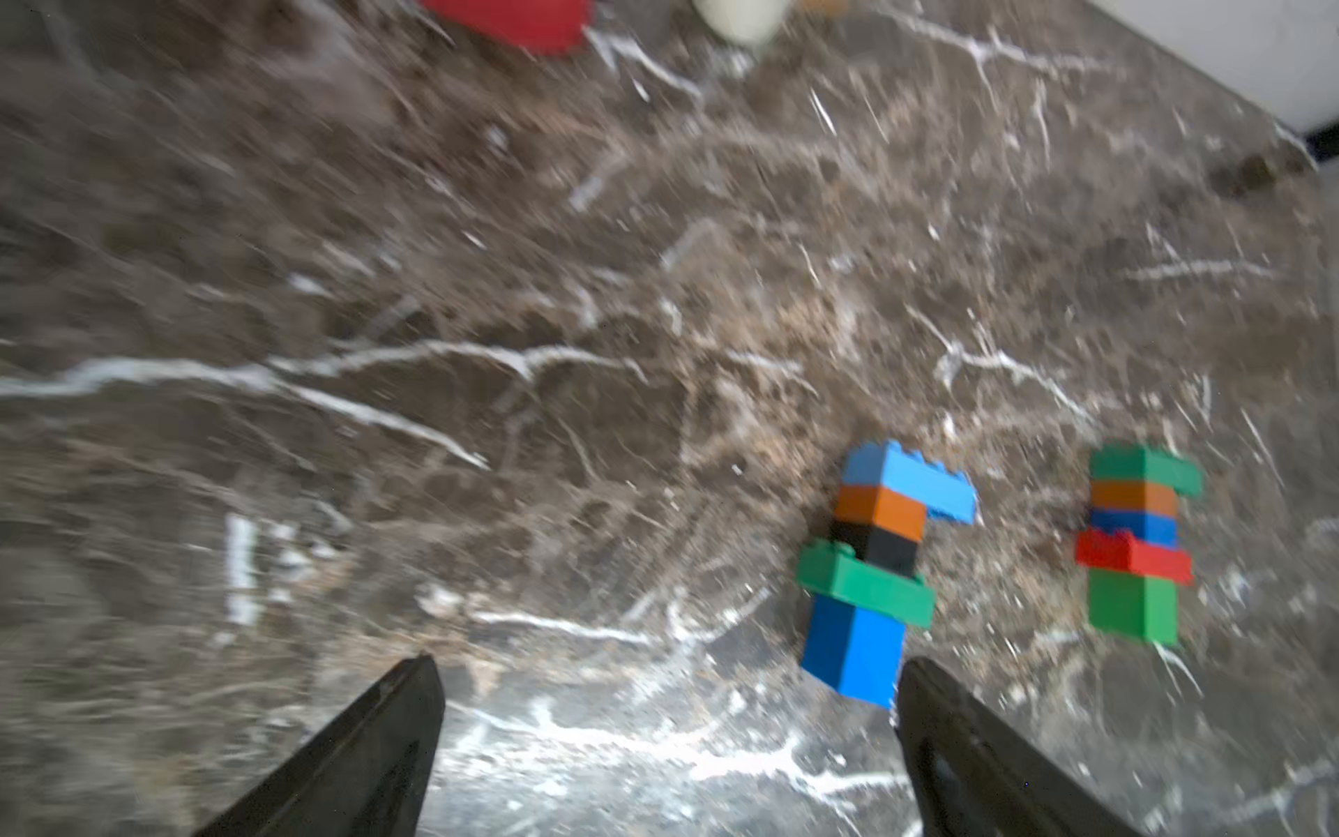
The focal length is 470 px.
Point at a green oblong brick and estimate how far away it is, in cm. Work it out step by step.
Location: (834, 573)
Opposite edges: (801, 558), (934, 604)
Apparent size = √((934 - 801)² + (604 - 558)²) = 141 px
True size ≈ 7.0 cm
Depth = focal length · true size / apparent size = 470 · 7.0 / 141 = 23.3 cm
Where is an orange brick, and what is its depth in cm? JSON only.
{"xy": [867, 503], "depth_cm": 24.5}
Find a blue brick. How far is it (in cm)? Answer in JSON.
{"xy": [853, 649], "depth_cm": 22.7}
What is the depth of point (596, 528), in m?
0.224
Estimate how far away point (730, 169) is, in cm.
26.8
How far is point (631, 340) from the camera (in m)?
0.239
